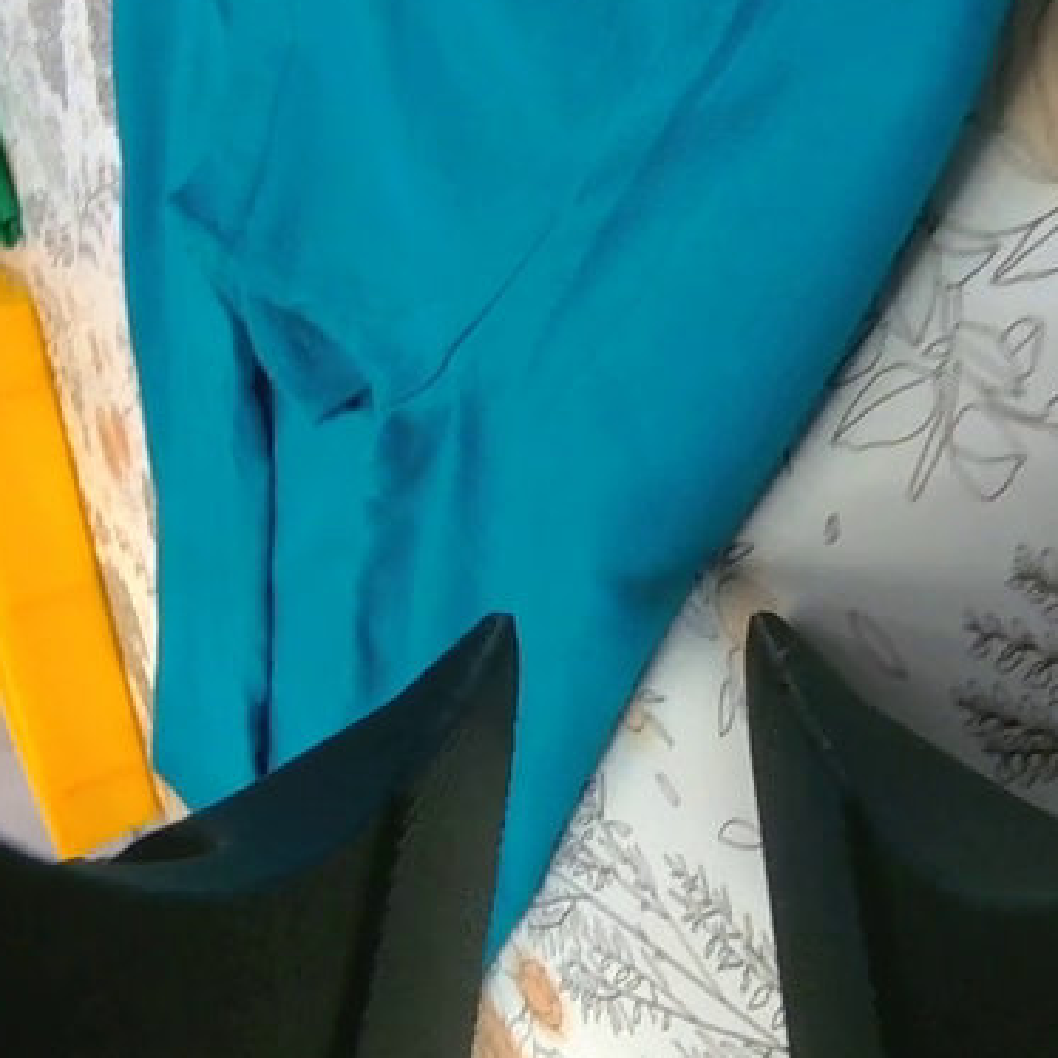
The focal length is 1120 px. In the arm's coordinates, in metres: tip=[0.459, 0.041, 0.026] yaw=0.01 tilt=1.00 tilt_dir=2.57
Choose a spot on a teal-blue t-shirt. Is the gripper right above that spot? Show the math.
Teal-blue t-shirt: pixel (543, 112)
Where the gripper would land: (723, 600)
Gap right in the image ≈ -0.029 m
Gap up in the image ≈ 0.065 m
Image right, in the arm's axes = (cos(yaw), sin(yaw)) = (cos(0.01), sin(0.01)) = (1.000, 0.010)
Image up, in the arm's axes = (-sin(yaw), cos(yaw)) = (-0.010, 1.000)
Move = gap right * image right + gap up * image up = -0.029 * (1.000, 0.010) + 0.065 * (-0.010, 1.000) = (-0.030, 0.065) m
Target = tip + move = (0.459, 0.041) + (-0.030, 0.065) = (0.429, 0.106) m
Distance to move = sqrt((-0.030)^2 + 0.065^2) = 0.072 m
Lined up (within 0.02 m)? 0.072 >= 0.02, so no
